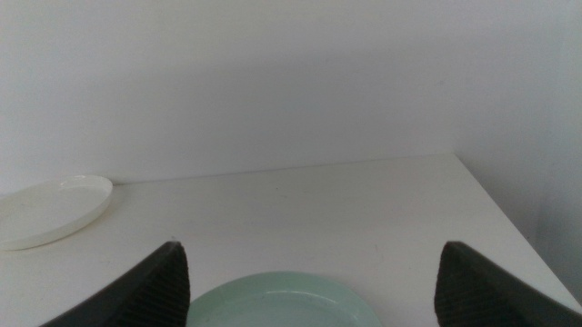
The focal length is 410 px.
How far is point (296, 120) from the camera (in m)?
0.632
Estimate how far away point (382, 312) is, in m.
0.357
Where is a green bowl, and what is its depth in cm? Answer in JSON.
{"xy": [282, 299], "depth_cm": 38.3}
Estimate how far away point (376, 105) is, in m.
0.619
